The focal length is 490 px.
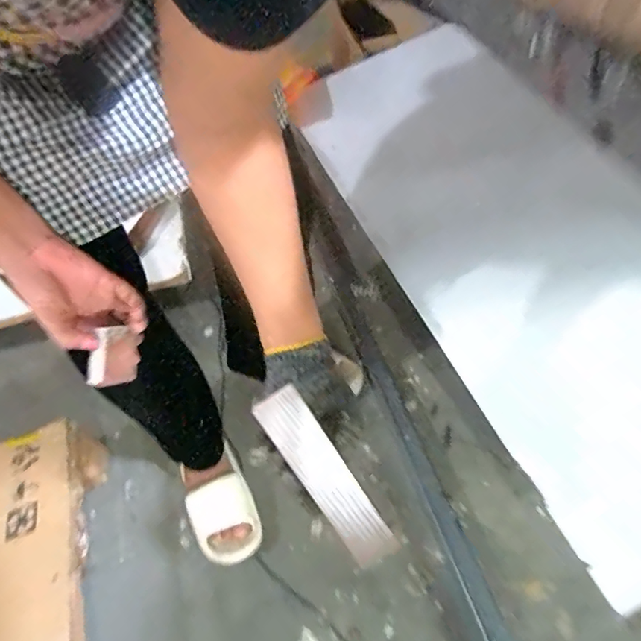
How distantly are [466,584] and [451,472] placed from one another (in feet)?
0.603

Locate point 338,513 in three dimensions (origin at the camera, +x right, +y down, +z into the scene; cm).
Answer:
(1.6, 16.6, 42.2)

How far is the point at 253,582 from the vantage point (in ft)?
2.753

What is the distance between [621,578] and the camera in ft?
2.199

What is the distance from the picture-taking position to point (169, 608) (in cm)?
84.4

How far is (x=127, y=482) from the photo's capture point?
968 mm

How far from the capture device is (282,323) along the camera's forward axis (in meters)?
0.465

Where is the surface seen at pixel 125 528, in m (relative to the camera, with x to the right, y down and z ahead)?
(-0.366, 0.392, 0.923)

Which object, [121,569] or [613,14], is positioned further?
[121,569]

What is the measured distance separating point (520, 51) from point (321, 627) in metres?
0.828

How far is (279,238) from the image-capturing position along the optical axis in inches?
17.09

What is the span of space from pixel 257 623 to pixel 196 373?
42.4 cm

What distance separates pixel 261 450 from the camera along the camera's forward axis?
1.407 feet

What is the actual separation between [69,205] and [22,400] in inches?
33.30

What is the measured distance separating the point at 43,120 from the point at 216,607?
776 mm

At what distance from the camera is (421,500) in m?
0.861

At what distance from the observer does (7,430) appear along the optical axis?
109.2 centimetres

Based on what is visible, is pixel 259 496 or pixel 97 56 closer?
pixel 97 56

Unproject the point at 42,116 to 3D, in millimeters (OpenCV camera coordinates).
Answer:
(-261, -191, 461)

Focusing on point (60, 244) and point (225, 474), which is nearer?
point (60, 244)

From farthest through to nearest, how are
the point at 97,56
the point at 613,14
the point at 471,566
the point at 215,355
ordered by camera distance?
1. the point at 215,355
2. the point at 471,566
3. the point at 97,56
4. the point at 613,14

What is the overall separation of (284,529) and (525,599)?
1.326 feet

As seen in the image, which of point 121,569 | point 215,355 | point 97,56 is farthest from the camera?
point 215,355
